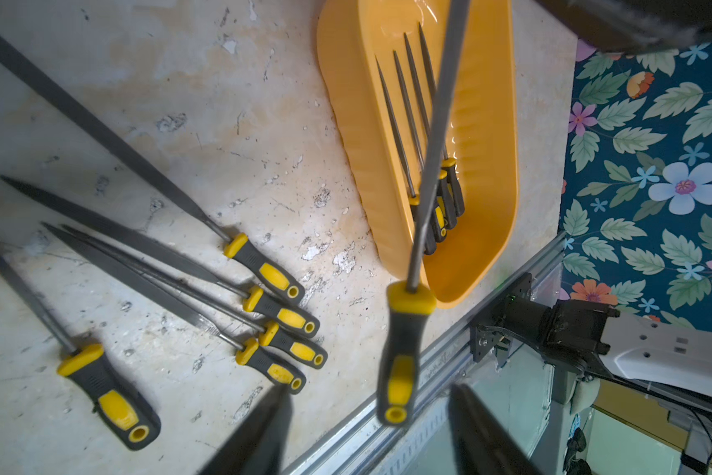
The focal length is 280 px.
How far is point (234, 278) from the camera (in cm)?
18.3
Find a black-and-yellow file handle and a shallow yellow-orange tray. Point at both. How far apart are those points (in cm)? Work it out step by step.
Black-and-yellow file handle: pixel (129, 416), depth ≈ 14.6 cm
Shallow yellow-orange tray: pixel (353, 35), depth ≈ 14.9 cm
Gap in the image plane ≈ 22.4 cm
Depth gap = 14.9 - 14.6 = 0.3 cm
Total distance = sqrt(gap in the image plane^2 + depth gap^2) = sqrt(22.4^2 + 0.3^2) = 22.4 cm
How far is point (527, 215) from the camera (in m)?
0.495
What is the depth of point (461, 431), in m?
0.083
